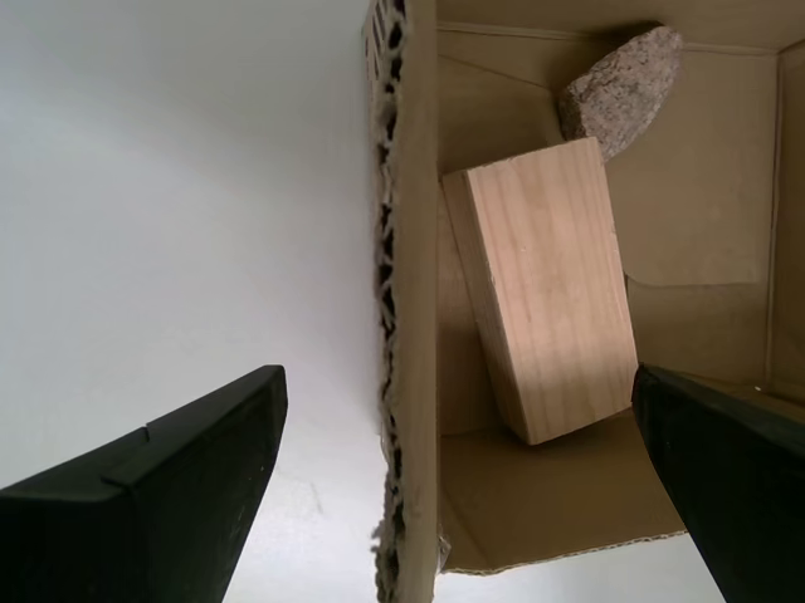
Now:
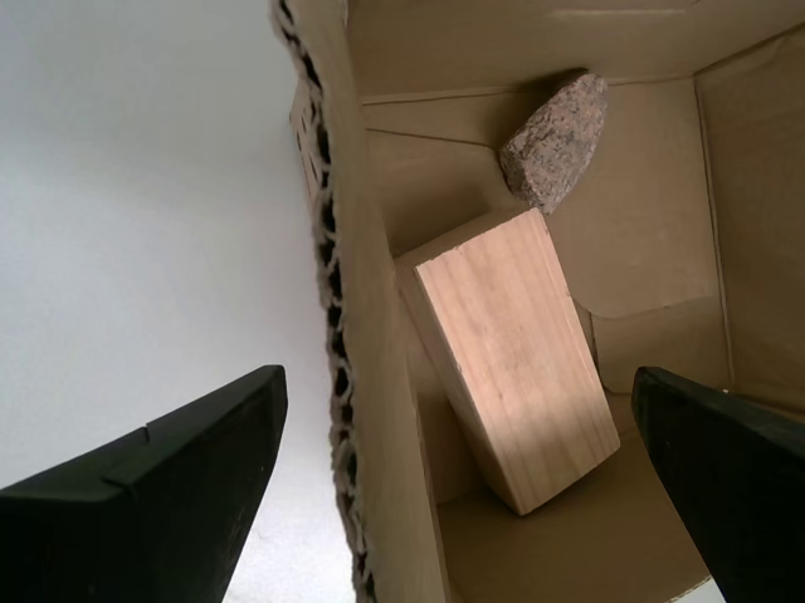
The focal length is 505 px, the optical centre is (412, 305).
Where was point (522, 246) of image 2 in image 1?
[575, 172]
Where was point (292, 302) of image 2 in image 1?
[340, 202]
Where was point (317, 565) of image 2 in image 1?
[320, 469]
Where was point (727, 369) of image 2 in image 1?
[764, 364]
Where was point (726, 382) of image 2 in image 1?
[759, 379]
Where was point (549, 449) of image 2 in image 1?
[569, 384]
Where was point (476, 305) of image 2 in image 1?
[519, 221]
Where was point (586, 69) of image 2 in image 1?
[662, 24]
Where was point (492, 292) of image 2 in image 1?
[537, 211]
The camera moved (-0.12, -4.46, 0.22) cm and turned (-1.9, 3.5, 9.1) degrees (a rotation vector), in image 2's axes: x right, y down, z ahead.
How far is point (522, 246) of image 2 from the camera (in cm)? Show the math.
Same point in image 1: (575, 172)
Lens distortion: small
Corrected for the turn = (575, 172) rotated by (1.9, -3.5, -9.1) degrees = (519, 135)
Shift in y = 135 - 246 = -111 px
Pixels from centre = 135 - 305 = -170 px
Depth = (focal length × move down - pixels from centre × move ahead) / shift = (505 × (-4.46) - (-170) × 0.22) / (-111) = (-2252.3 - (-37.4)) / (-111) = -2214.9 / (-111) = 20.0 cm
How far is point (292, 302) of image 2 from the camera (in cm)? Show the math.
Same point in image 1: (340, 202)
Lens distortion: small
Corrected for the turn = (340, 202) rotated by (1.9, -3.5, -9.1) degrees = (291, 199)
Shift in y = 199 - 302 = -103 px
Pixels from centre = 199 - 305 = -106 px
Depth = (focal length × move down - pixels from centre × move ahead) / shift = (505 × (-4.46) - (-106) × 0.22) / (-103) = (-2252.3 - (-23.32)) / (-103) = -2228.98 / (-103) = 21.6 cm
